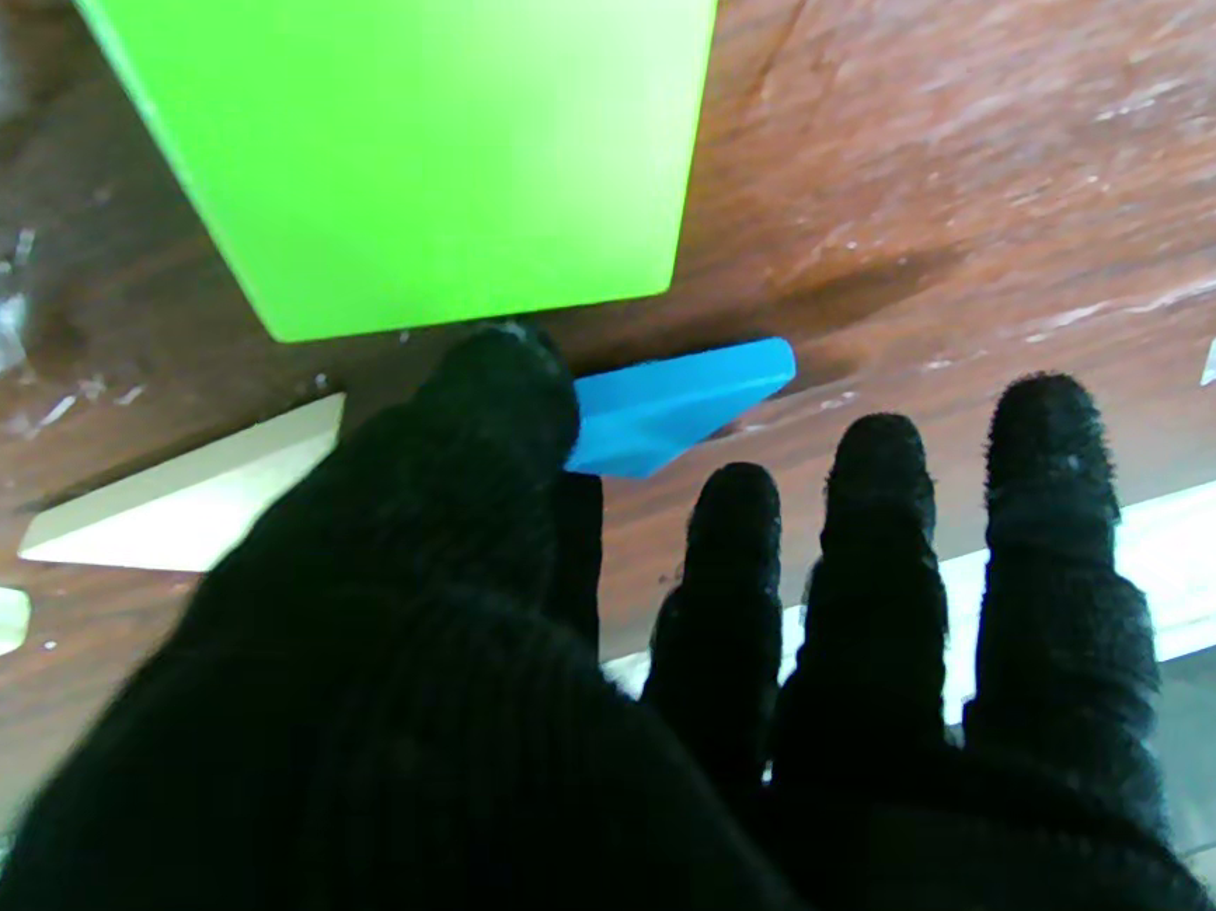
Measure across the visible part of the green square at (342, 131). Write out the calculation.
True size ≈ 5.3 cm
Edges: (152, 131), (694, 131)
Size in the image = 694 − 152 = 542 px
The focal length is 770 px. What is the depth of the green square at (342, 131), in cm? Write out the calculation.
Distance from the camera = focal length × true size ÷ size in the image = 770 × 5.3 ÷ 542 = 7.5 cm
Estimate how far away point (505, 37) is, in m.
0.070
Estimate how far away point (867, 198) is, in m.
0.119
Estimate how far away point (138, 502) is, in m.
0.127
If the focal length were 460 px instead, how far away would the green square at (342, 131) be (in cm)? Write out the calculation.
Distance from the camera = focal length × true size ÷ size in the image = 460 × 5.3 ÷ 542 = 4.5 cm
